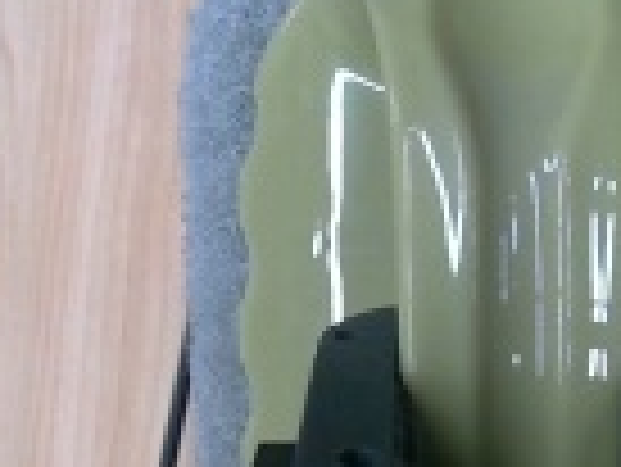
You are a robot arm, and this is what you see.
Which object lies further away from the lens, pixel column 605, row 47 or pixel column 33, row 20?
Pixel column 33, row 20.

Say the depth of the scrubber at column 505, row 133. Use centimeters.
8.7 centimeters.

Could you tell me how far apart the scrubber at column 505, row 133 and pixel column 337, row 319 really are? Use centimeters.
2.9 centimeters.

